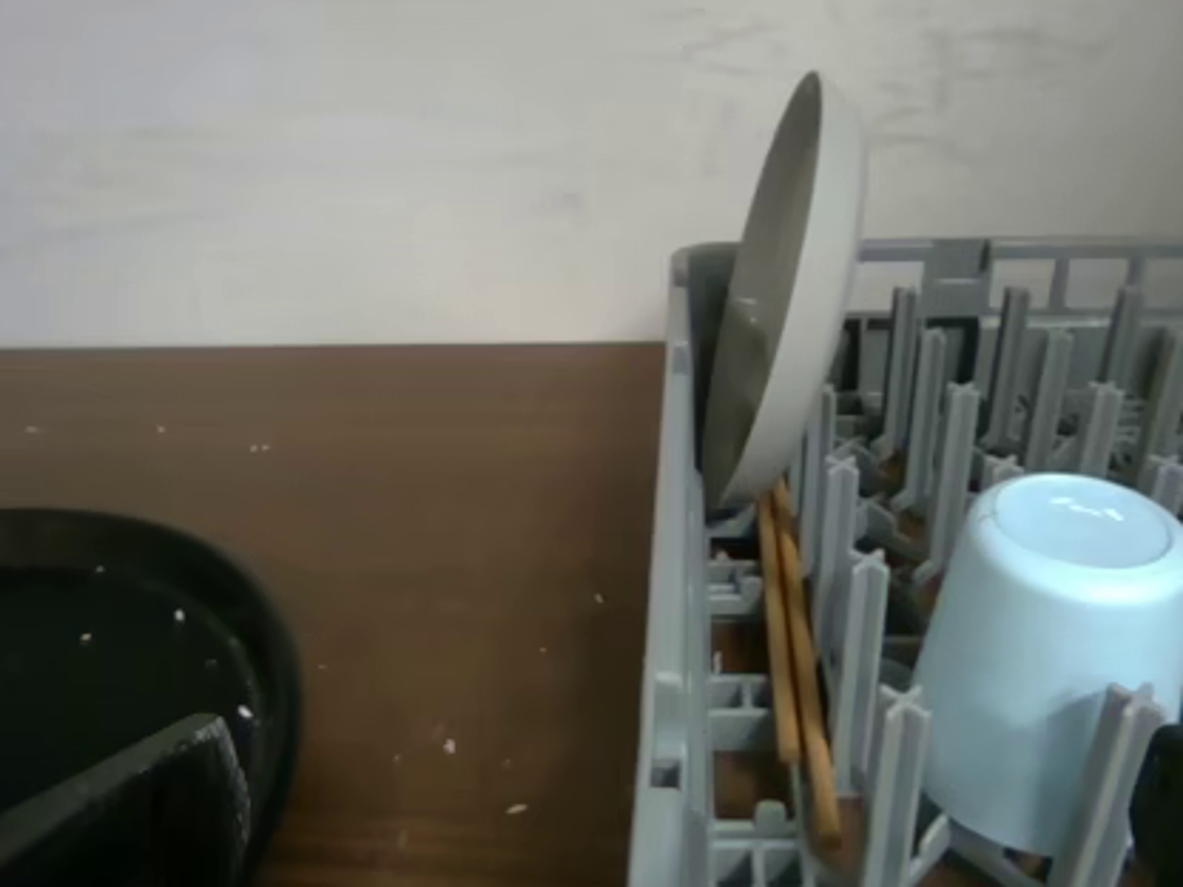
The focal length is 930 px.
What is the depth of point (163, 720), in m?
0.331
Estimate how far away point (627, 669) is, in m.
0.353
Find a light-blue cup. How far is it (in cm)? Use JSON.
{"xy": [1064, 612], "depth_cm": 22.0}
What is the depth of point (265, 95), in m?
0.565
